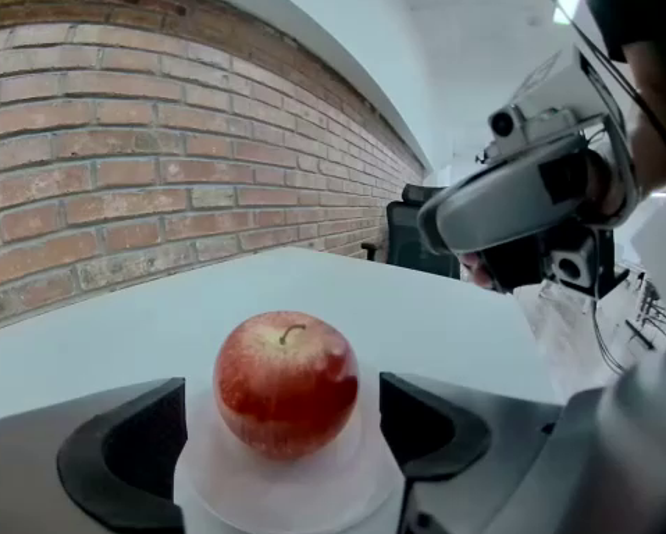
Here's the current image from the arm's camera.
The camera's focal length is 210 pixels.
Less than 10 cm from the camera: is that where the spot at pixel (384, 334) is?
A: Yes
B: No
B
Say the depth of the spot at pixel (150, 173).
A: 28 cm
B: 19 cm
A
Report the point-to-point distance between the spot at pixel (384, 334) and the spot at pixel (339, 270).
A: 43 cm
B: 23 cm
C: 12 cm
D: 6 cm
B
For the log: distance between the spot at pixel (150, 173) and the spot at pixel (360, 473)?
A: 50 cm
B: 23 cm
A
Camera distance of the spot at pixel (339, 270)?
A: 45 cm
B: 249 cm
C: 79 cm
D: 140 cm
A
Does the spot at pixel (167, 217) lie beyond 61 cm of the camera?
A: No
B: Yes
A
